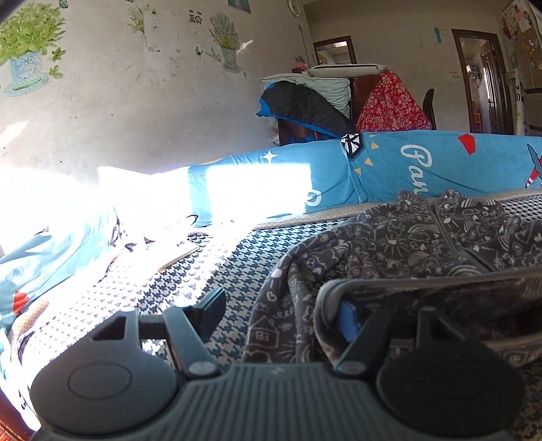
Question: Is the surface at 424,72 nearer the camera than the surface at 159,151 is?
Answer: No.

Question: I want the one farther from the camera, the surface at 267,254 or the surface at 246,155.
Answer: The surface at 246,155, it's more distant.

Question: Tell me the distance between the camera and the surface at 268,136.
Answer: About 1.667 m.

Question: What's the distance to the surface at 435,268 from the camera position?
Answer: The depth is 0.319 m.

Question: Camera distance of the surface at 277,294?
Answer: Its depth is about 0.338 m.

Question: What's the length of the vector from the surface at 267,254 to the surface at 435,268?
Answer: Approximately 0.299 m.

Question: How much is the distance from the surface at 424,72 to the surface at 268,136?
Answer: Straight line: 3.018 m.

